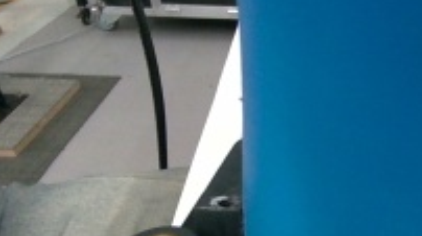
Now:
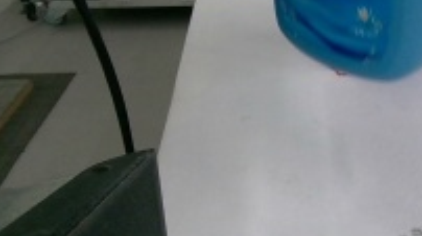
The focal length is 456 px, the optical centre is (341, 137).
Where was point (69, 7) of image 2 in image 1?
[122, 13]
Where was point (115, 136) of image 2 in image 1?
[152, 141]
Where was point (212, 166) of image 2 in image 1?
hidden
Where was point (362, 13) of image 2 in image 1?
moved
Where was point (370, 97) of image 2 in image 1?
out of view
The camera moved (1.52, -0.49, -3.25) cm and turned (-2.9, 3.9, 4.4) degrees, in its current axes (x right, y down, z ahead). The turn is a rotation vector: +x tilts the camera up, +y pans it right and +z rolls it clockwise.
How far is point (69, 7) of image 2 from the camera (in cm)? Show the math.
In image 1: (122, 13)
Lens distortion: small
Corrected for the turn = (122, 13) rotated by (2.9, -3.9, -4.4) degrees = (68, 2)
Disparity in y = 2 - 7 = -5 px, too small to triangulate
Estimated depth ≈ 188.9 cm
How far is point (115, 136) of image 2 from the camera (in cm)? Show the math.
In image 1: (152, 141)
Lens distortion: small
Corrected for the turn = (152, 141) rotated by (2.9, -3.9, -4.4) degrees = (115, 134)
Disparity in y = 134 - 136 = -2 px, too small to triangulate
Estimated depth ≈ 139.4 cm
